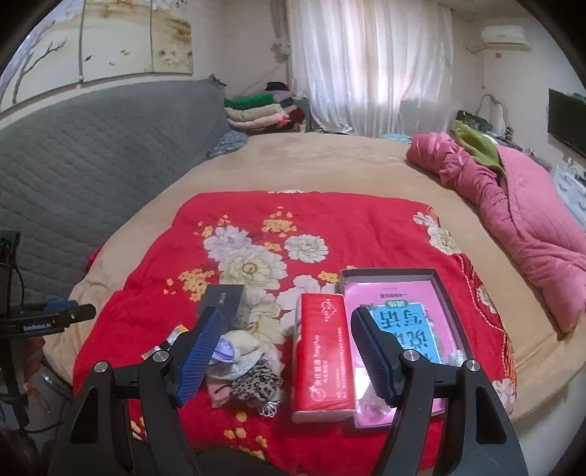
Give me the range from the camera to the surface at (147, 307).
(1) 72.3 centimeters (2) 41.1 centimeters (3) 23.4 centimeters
2
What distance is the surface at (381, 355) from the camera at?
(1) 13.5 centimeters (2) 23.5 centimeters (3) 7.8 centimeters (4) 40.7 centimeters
3
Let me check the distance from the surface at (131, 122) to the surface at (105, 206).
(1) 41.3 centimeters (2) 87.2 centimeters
1
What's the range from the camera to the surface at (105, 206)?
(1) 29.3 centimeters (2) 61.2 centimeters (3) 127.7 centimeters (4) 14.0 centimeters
2
